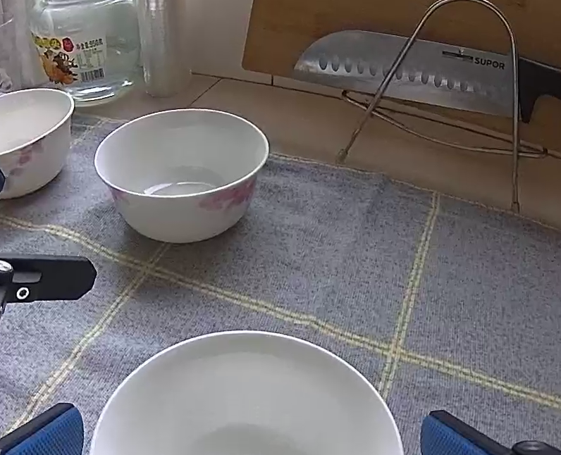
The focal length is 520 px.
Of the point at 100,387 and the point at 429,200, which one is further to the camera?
the point at 429,200

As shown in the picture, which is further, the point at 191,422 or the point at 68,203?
the point at 68,203

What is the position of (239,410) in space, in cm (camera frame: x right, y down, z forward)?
(-1.7, 7.9, 21.7)

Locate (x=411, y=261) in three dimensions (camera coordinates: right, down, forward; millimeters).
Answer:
(84, 21, 330)

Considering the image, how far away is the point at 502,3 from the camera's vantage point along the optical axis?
34.5 cm

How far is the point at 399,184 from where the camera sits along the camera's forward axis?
39.5 cm

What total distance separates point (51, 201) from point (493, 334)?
0.32 meters

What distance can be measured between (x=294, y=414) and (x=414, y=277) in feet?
0.47

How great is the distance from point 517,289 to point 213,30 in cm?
38.8

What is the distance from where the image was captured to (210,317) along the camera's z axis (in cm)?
28.6

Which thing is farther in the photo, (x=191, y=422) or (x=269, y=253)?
(x=269, y=253)

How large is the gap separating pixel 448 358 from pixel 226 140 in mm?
205

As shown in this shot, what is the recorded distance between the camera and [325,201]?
369 mm

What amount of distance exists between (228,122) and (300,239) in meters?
0.10

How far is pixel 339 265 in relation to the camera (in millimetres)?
322

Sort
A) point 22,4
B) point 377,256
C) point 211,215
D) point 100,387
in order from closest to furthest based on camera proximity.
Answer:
point 100,387
point 211,215
point 377,256
point 22,4

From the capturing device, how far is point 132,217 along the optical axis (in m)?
0.31

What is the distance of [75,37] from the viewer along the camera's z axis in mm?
446

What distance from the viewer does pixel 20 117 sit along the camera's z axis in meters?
0.40

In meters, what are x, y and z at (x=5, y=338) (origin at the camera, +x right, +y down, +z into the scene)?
(-0.156, 0.060, 0.264)

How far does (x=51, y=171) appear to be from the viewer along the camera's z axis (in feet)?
1.20

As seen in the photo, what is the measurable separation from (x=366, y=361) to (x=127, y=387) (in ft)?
0.43

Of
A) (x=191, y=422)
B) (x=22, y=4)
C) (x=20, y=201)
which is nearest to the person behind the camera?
(x=191, y=422)
